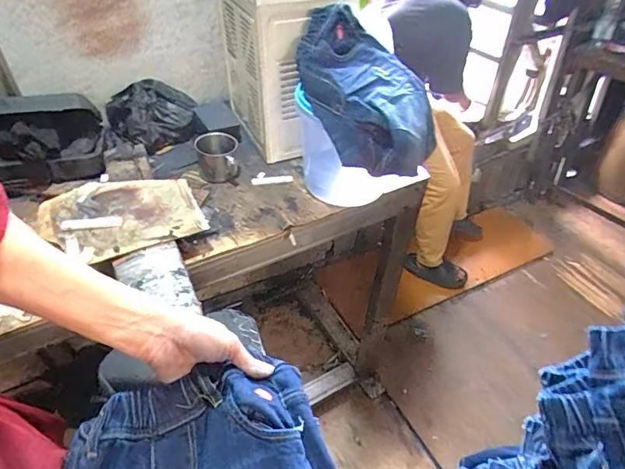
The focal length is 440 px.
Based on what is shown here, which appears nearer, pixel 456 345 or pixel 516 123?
pixel 456 345

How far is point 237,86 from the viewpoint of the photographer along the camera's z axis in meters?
0.952

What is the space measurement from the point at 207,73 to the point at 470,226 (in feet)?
4.291

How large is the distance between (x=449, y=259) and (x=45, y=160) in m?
1.442

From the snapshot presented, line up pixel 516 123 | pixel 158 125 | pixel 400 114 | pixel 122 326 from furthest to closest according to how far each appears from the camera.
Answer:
pixel 516 123, pixel 158 125, pixel 400 114, pixel 122 326

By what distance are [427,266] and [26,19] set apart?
1479mm

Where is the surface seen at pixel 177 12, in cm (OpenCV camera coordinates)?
(-32.9, -54.2, 106.6)

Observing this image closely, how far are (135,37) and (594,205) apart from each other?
2030 millimetres

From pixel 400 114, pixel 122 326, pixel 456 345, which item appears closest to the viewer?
pixel 122 326

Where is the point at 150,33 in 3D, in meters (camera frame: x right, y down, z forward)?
(-0.374, -0.468, 1.013)

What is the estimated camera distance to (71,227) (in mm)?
695

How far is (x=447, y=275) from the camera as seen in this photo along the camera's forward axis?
1756 millimetres

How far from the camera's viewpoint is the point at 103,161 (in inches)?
33.88

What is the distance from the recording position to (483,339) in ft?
5.427

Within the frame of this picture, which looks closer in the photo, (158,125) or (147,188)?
(147,188)

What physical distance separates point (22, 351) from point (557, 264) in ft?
6.465

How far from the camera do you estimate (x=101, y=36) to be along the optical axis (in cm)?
98.5

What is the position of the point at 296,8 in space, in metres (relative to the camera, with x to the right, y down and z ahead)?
(-0.026, -0.378, 0.731)

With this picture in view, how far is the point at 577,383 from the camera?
16.70 inches

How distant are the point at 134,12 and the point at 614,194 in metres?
2.422

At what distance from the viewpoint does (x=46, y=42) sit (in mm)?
954

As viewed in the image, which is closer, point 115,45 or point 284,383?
point 284,383

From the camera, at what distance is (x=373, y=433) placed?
137.9 centimetres
